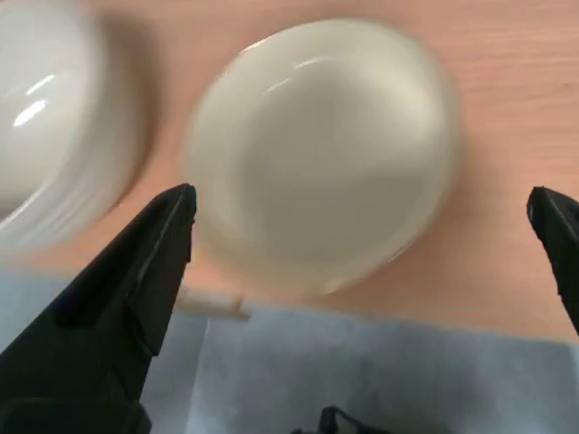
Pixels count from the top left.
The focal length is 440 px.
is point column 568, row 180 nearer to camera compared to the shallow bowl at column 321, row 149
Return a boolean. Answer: true
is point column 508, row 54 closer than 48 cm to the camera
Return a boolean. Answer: true
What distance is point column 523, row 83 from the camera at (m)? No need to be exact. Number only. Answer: 0.22
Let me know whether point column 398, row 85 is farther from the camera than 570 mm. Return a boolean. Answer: false
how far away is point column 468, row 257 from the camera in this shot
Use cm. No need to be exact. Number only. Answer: 20
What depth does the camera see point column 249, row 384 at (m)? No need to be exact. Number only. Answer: 1.05
